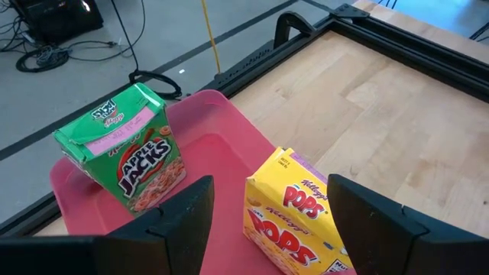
Judging by depth from the camera, is the pink tray at (226, 149) farther or closer than the yellow cereal box at (289, 224)?
Answer: farther
The pink tray at (226, 149) is staying where it is; to get the green box at (118, 142) there, must it go farther from the camera or closer to it?
Answer: farther
Suppose the green box at (118, 142) doesn't move. Would the gripper need to move left to come in line with it?
Answer: yes
The pink tray at (226, 149) remains still. In the picture, must the yellow cereal box at (289, 224) travel down or up to get to it?
Answer: up
